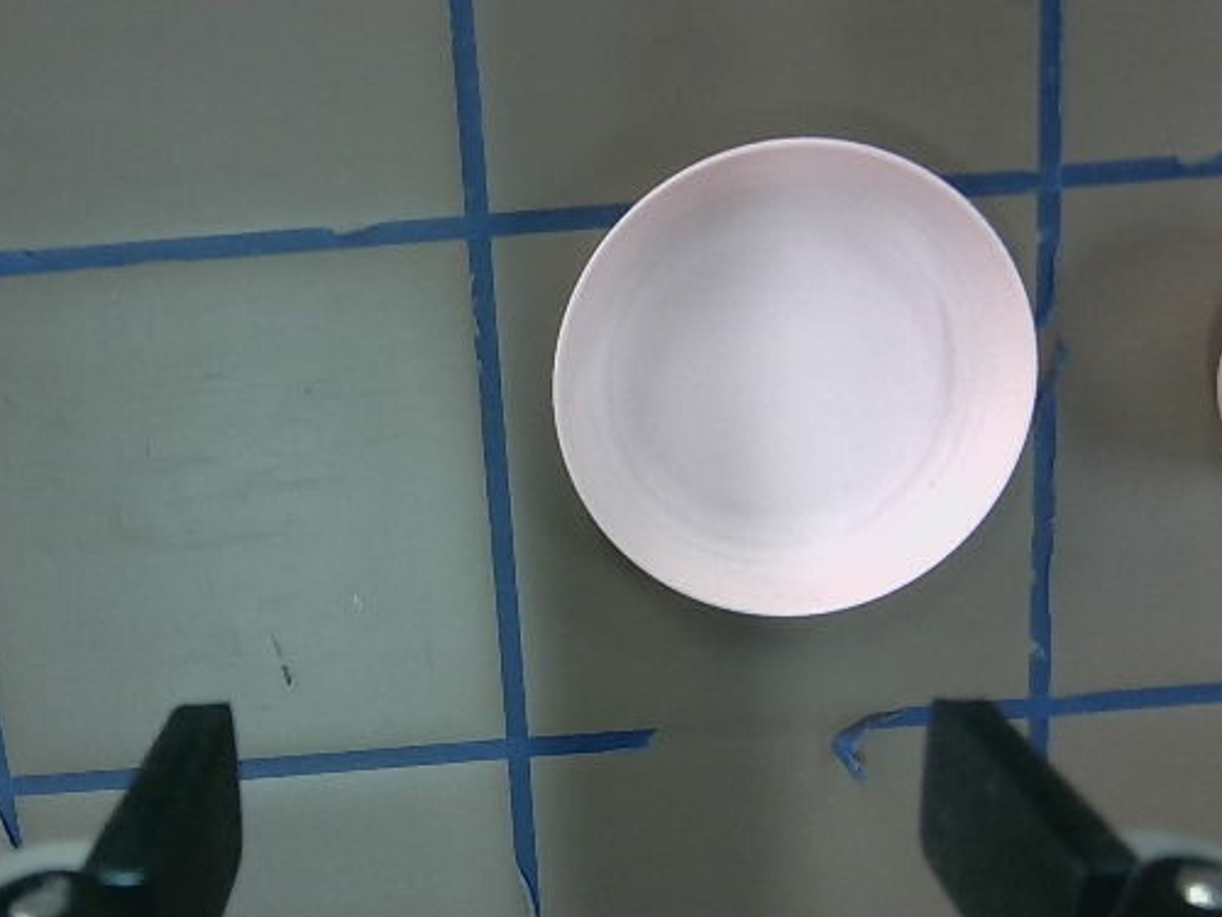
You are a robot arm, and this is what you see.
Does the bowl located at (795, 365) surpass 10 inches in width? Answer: No
